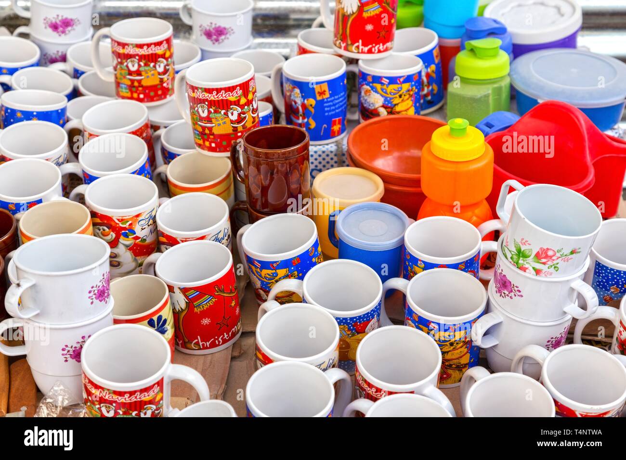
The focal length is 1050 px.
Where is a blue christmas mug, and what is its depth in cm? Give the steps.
Pixel: (444, 316)
Edge pixels: (427, 272), (465, 370)
Apparent size = √((465 − 427)² + (370 − 272)²) = 105 px
Actual size ≈ 10.8 cm
Depth = focal length × actual size ÷ apparent size = 1050 × 10.8 ÷ 105 = 108.0 cm
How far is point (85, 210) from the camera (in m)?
1.13
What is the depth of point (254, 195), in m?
1.19
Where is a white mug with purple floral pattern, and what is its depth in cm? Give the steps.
Pixel: (541, 291)
Edge pixels: (488, 276), (597, 307)
Apparent size = √((597 − 488)² + (307 − 276)²) = 113 px
Actual size ≈ 11.2 cm
Depth = focal length × actual size ÷ apparent size = 1050 × 11.2 ÷ 113 = 104.1 cm
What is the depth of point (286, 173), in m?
1.16
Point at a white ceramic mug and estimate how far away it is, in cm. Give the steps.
Pixel: (132, 373)
Edge pixels: (81, 364), (207, 385)
Apparent size = √((207 − 81)² + (385 − 364)²) = 128 px
Actual size ≈ 12.1 cm
Depth = focal length × actual size ÷ apparent size = 1050 × 12.1 ÷ 128 = 99.3 cm
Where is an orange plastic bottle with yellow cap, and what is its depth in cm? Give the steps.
Pixel: (457, 173)
Edge pixels: (456, 118), (457, 217)
Apparent size = √((457 − 456)² + (217 − 118)²) = 99 px
Actual size ≈ 10.8 cm
Depth = focal length × actual size ÷ apparent size = 1050 × 10.8 ÷ 99 = 114.5 cm
